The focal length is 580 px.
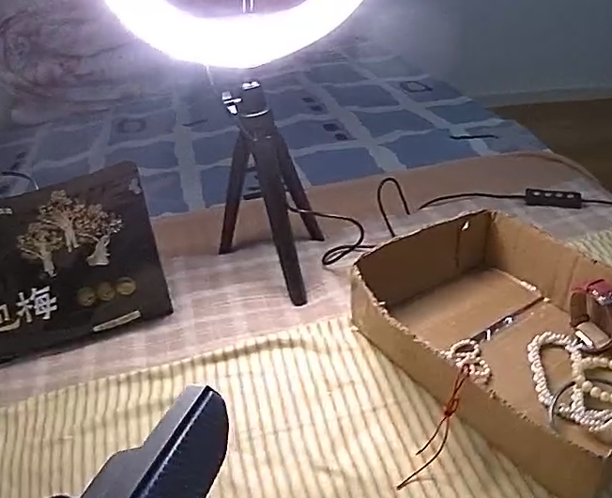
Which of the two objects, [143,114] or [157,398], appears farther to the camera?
[143,114]

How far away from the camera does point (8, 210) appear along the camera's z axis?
1.482ft

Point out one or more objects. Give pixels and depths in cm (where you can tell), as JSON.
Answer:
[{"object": "black snack bag", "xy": [40, 269], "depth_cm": 48.2}, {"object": "red-strapped watch", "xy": [603, 303], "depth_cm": 40.3}, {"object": "pearl necklace", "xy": [594, 381]}]

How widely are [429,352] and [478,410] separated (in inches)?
2.02

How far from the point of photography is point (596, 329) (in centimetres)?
43.2

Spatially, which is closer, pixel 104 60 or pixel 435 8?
pixel 104 60

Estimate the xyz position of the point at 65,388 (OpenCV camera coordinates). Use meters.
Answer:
(-0.210, 0.116, 0.457)

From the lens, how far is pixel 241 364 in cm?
47.0

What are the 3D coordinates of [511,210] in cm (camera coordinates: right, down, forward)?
(24.3, -4.7, 65.8)

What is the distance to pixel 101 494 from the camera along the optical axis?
0.085 metres

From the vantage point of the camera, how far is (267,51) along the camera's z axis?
479 millimetres

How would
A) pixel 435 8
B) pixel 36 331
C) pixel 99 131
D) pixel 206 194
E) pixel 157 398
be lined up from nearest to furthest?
pixel 157 398, pixel 36 331, pixel 206 194, pixel 99 131, pixel 435 8

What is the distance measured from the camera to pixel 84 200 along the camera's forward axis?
0.476 meters

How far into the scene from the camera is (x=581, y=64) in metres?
1.992

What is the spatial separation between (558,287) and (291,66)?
1.055 m

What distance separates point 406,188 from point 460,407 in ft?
1.289

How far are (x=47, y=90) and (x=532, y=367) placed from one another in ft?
3.658

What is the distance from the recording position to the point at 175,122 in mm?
1064
